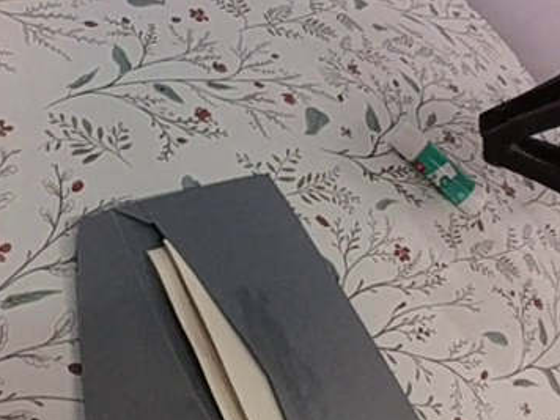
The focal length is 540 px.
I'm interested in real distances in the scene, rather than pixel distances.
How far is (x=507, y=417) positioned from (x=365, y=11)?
1.348 feet

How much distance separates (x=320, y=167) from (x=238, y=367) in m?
0.17

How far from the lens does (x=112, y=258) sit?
24.7cm

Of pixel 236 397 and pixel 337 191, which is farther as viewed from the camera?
pixel 337 191

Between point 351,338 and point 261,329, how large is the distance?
6.4 centimetres

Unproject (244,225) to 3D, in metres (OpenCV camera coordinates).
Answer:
(-0.020, 0.009, 0.297)

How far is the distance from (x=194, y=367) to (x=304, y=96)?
0.23 meters

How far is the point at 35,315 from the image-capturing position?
220 millimetres

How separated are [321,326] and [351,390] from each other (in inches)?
1.53

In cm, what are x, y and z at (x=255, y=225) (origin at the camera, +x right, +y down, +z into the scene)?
(-1.4, 0.9, 30.1)

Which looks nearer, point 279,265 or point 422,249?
point 279,265

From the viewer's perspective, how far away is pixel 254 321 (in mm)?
253

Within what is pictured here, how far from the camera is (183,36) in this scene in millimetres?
376

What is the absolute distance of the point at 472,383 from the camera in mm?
320

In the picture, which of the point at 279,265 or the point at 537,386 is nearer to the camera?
the point at 279,265

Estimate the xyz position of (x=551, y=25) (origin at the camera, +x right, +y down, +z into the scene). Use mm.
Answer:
(400, -260, 684)

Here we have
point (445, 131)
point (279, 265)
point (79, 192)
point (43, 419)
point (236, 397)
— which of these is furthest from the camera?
point (445, 131)

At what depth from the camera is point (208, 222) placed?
0.927ft

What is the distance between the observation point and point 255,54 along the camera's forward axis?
0.40 meters

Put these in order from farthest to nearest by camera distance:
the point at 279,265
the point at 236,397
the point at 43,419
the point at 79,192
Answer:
the point at 279,265
the point at 79,192
the point at 236,397
the point at 43,419

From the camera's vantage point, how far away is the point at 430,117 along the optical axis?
1.542 feet

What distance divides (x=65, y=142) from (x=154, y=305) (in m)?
0.11

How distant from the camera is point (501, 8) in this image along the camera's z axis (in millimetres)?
740
